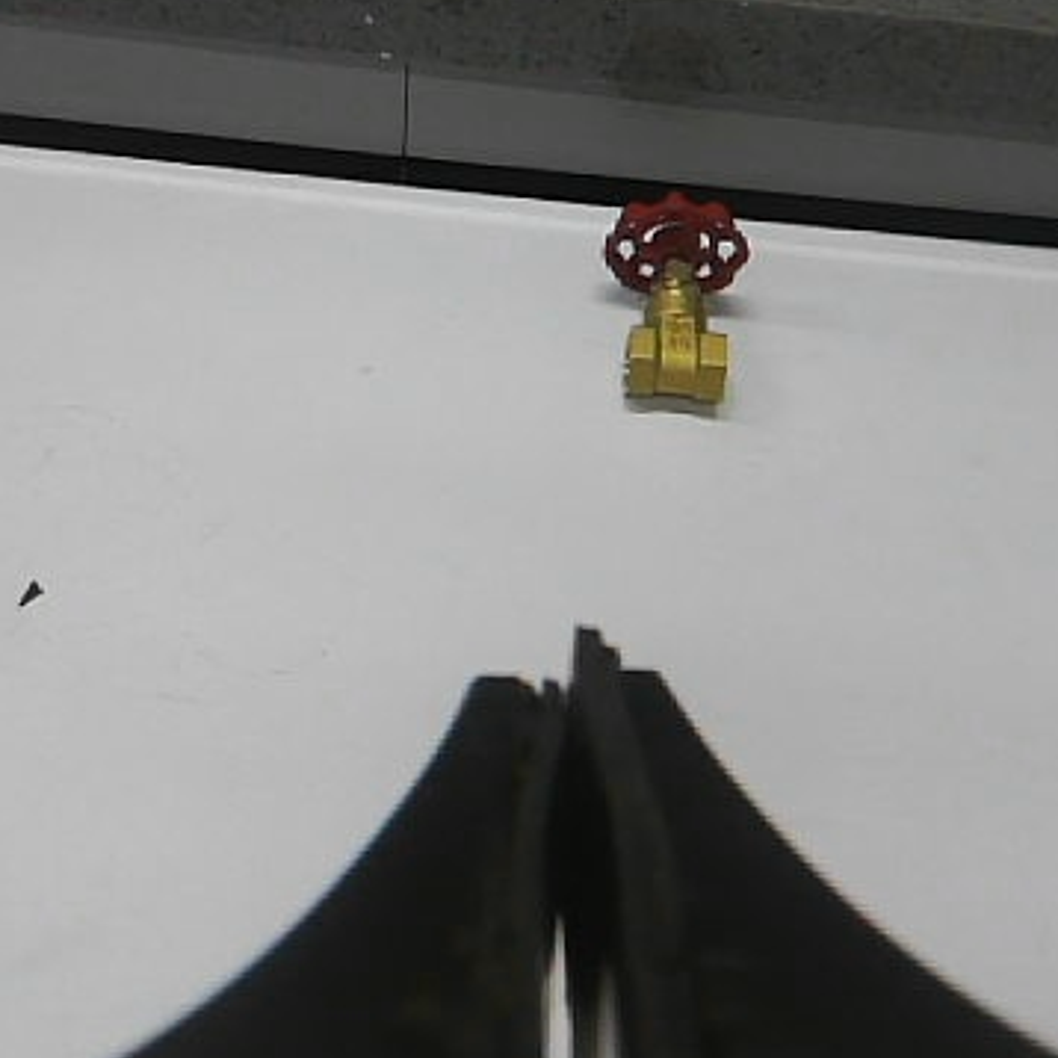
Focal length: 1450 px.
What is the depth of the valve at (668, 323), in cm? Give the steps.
Actual size ≈ 7.4 cm
Edge pixels: (661, 395), (682, 195)
Size in pixels = √((682 - 661)² + (395 - 195)²) = 201 px
Depth = focal length · actual size / size in pixels = 1450 · 7.4 / 201 = 53.4 cm
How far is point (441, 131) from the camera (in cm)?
58.2
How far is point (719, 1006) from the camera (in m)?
0.071
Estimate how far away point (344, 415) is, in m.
0.487
